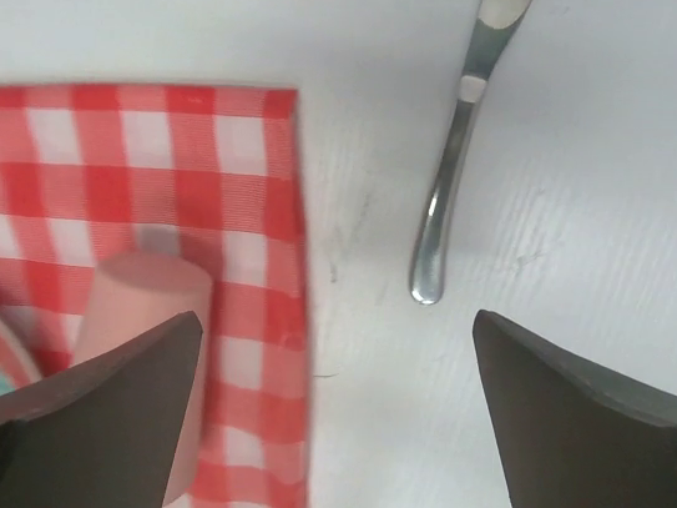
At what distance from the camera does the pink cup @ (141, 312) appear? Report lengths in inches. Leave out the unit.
9.5

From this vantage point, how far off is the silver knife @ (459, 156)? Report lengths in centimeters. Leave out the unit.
25.0

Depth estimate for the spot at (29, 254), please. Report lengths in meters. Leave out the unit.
0.317

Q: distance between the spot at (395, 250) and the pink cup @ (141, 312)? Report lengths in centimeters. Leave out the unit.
13.7

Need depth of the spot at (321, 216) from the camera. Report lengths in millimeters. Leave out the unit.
273

